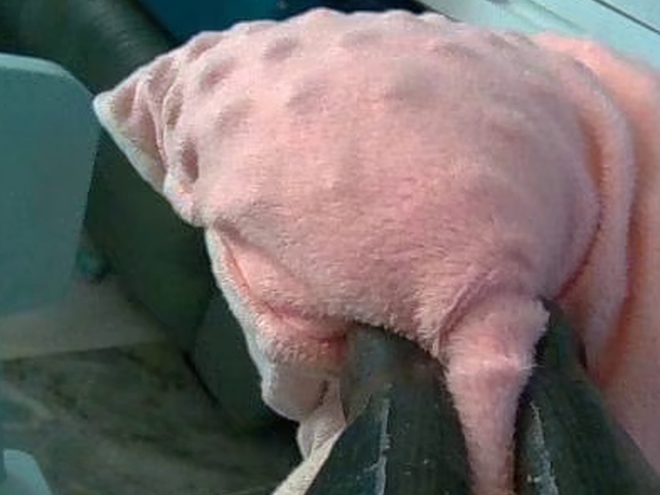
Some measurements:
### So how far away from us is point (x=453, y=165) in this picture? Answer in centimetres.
9 centimetres.

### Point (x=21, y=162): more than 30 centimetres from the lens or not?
Yes.

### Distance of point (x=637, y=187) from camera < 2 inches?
No.

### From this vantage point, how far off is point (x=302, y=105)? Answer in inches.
4 inches.

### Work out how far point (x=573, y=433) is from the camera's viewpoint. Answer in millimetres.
63 millimetres.

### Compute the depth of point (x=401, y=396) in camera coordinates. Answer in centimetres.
7 centimetres.

